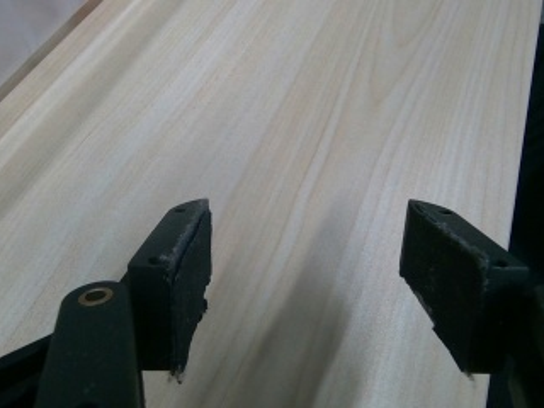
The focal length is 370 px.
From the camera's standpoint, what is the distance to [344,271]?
0.133 meters

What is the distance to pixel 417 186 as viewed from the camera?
0.151 metres

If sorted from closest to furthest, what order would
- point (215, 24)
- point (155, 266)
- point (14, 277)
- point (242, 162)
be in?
point (155, 266), point (14, 277), point (242, 162), point (215, 24)

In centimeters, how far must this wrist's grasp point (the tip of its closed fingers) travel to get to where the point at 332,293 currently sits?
3.0

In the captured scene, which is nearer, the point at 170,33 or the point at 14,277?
the point at 14,277

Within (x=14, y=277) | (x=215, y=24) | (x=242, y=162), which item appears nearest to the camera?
(x=14, y=277)

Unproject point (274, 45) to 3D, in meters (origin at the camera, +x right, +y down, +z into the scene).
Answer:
(0.001, -0.073, 0.168)

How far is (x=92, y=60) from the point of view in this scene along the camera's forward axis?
151 millimetres

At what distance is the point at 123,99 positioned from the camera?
0.147 meters

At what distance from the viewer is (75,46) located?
6.01 inches

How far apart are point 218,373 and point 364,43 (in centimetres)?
15.7

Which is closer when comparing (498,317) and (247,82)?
(498,317)

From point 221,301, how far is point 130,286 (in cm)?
5.9

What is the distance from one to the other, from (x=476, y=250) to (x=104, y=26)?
0.166m

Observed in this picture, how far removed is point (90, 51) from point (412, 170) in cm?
14.2

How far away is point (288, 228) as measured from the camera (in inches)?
5.36

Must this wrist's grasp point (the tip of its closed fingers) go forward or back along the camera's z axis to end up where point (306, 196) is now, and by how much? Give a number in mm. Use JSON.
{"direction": "forward", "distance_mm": 29}

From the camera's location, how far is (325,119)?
15.7 cm

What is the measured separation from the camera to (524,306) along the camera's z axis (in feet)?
0.218

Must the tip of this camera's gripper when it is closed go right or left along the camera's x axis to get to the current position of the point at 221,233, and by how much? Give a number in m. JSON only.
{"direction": "left", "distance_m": 0.029}

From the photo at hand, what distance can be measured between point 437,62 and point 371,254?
10.8 cm

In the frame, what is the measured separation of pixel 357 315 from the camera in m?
0.128

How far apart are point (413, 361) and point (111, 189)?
121 mm

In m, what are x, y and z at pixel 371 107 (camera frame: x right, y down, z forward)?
(0.044, -0.043, 0.163)

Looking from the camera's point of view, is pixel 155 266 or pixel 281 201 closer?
pixel 155 266

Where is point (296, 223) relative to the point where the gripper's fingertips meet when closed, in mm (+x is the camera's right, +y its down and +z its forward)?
(-2, 0, 24)

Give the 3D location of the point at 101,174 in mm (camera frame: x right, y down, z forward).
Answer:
(-62, -11, 134)
